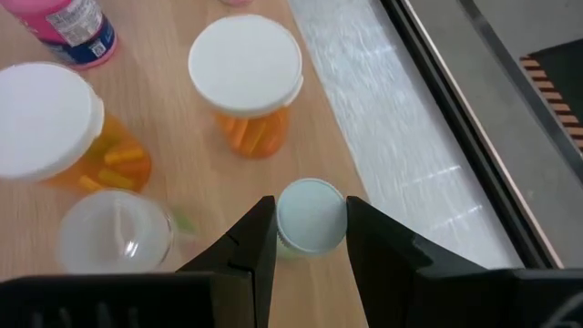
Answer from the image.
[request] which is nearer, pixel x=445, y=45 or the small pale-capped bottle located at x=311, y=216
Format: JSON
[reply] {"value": "small pale-capped bottle located at x=311, y=216"}
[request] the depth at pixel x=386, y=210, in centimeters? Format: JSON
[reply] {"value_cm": 31.6}
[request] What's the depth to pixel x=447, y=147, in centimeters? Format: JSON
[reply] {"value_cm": 34.5}
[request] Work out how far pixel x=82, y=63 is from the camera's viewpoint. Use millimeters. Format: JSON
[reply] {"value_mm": 182}
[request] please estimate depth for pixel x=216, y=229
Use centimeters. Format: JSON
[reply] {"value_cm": 15.9}
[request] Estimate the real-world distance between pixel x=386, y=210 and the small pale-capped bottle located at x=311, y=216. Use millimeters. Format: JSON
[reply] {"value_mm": 238}
